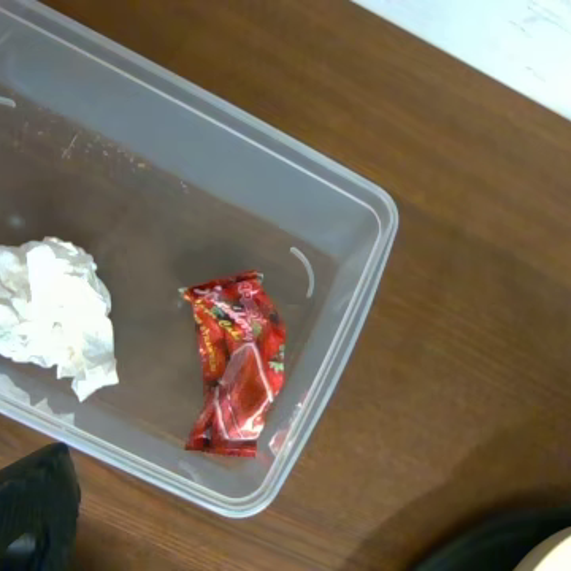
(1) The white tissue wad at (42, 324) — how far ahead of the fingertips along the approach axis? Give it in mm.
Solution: Approximately 187 mm.
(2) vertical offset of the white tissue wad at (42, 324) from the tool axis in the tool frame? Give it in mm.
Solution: The gripper should go 79 mm down.
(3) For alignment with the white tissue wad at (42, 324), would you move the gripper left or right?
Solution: Pretty sure it's left.
